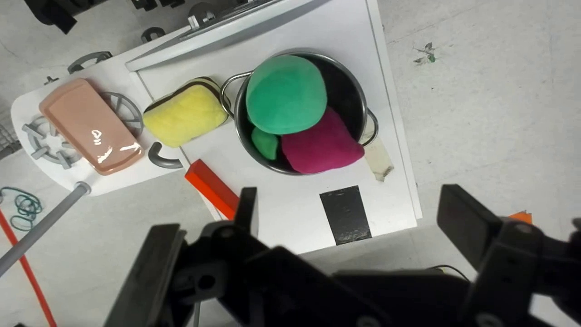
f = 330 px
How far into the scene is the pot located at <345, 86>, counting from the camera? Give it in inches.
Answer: The camera is 11.7 inches from the pot located at <345, 86>.
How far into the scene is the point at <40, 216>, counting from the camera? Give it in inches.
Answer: The camera is 59.7 inches from the point at <40, 216>.
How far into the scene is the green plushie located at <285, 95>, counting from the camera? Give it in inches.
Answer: The camera is 9.7 inches from the green plushie located at <285, 95>.
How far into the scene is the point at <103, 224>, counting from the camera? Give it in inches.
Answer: The camera is 60.6 inches from the point at <103, 224>.
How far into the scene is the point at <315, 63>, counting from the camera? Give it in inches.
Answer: The camera is 11.4 inches from the point at <315, 63>.
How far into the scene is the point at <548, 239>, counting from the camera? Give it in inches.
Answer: The camera is 4.6 inches from the point at <548, 239>.
